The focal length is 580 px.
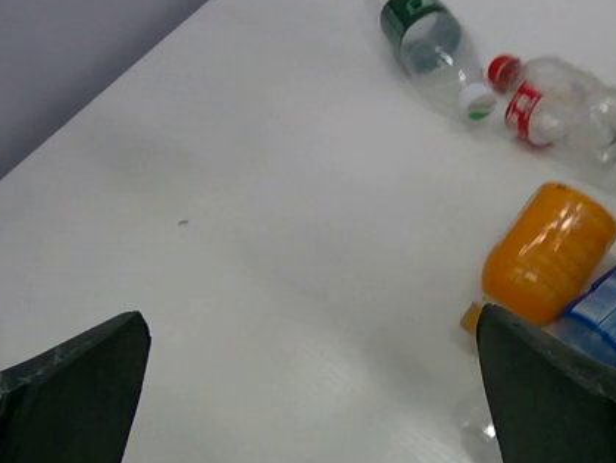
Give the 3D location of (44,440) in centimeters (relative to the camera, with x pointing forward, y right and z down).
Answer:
(9.9, -4.5, 3.5)

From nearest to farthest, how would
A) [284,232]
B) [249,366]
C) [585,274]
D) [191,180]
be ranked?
1. [585,274]
2. [249,366]
3. [284,232]
4. [191,180]

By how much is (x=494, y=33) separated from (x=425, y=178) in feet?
0.633

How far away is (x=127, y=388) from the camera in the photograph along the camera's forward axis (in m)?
0.136

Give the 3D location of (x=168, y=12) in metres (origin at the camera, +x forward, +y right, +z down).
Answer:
(0.811, -0.191, -0.300)

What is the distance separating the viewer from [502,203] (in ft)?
1.540

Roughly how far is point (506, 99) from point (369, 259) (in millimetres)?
200

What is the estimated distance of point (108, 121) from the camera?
0.710 metres

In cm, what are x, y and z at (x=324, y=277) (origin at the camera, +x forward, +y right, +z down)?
(48.5, 1.4, 3.8)

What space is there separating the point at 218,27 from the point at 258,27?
6.1 cm

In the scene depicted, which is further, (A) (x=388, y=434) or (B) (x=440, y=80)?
(B) (x=440, y=80)

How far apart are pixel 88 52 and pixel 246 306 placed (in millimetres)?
461

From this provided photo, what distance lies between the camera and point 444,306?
17.14 inches

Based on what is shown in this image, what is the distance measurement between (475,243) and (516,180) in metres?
0.069

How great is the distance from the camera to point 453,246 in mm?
462

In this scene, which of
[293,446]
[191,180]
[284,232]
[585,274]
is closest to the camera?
[585,274]

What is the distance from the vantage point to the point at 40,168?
2.297 ft

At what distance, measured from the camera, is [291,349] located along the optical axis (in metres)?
0.457

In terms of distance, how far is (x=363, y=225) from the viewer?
50.2 centimetres

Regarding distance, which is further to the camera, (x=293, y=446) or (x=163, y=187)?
(x=163, y=187)

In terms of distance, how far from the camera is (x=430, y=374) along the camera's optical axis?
40.9 cm

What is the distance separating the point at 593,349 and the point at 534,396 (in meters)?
0.269

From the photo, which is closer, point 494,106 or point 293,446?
point 293,446
